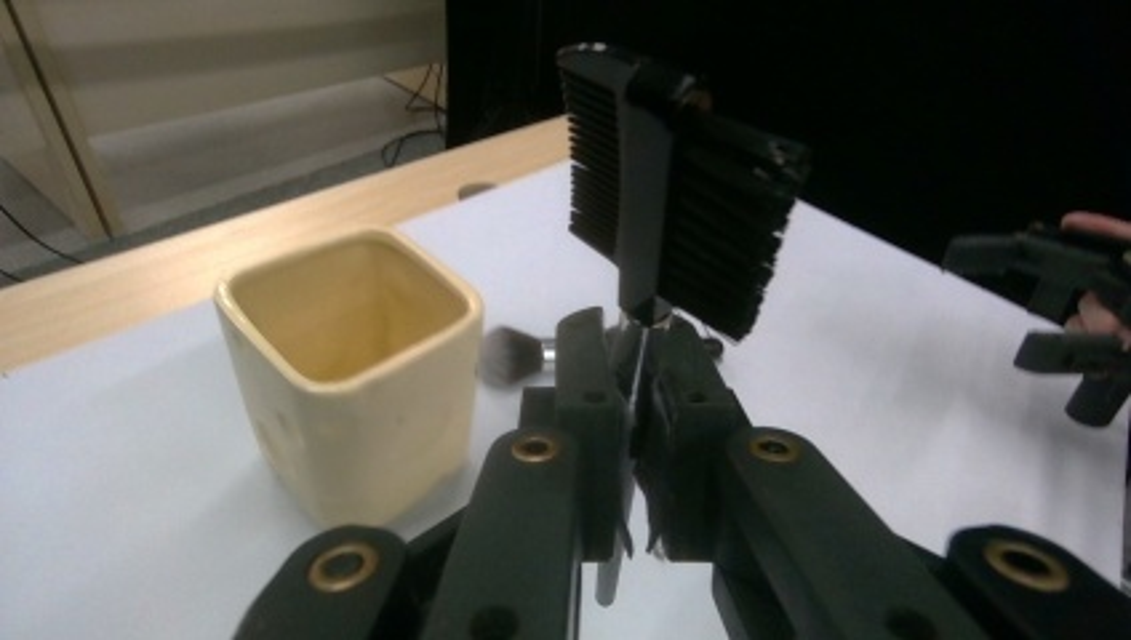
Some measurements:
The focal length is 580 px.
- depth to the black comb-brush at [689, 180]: 0.080 metres
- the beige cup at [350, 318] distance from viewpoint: 0.278 metres
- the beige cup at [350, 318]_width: 0.101 metres
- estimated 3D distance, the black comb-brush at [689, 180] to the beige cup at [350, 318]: 0.232 metres
